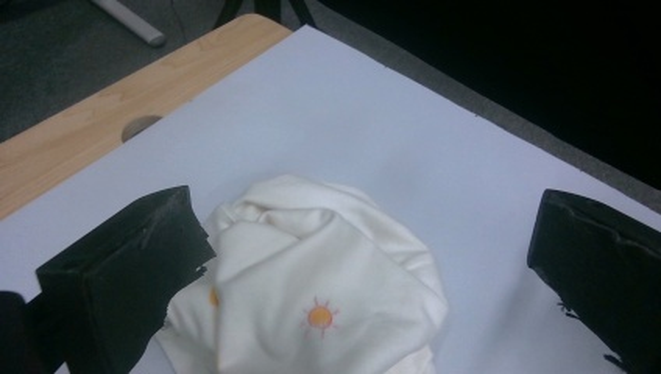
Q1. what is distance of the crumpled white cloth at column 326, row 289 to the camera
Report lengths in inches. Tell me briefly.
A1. About 8.2 inches.

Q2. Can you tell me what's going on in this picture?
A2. A crumpled piece of fabric with small sun designs lies on a pale surface between two gripper fingers, with a strip of wooden tabletop showing behind.

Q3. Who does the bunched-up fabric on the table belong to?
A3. The photo can't show who owns the fabric.

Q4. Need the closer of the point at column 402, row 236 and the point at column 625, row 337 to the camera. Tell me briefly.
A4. The point at column 625, row 337 is nearer the lens.

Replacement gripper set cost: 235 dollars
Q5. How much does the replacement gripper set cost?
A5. The replacement gripper set costs 235 dollars.

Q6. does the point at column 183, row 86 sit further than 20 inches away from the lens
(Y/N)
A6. N.

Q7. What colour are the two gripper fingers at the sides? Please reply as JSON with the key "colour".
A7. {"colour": "black"}

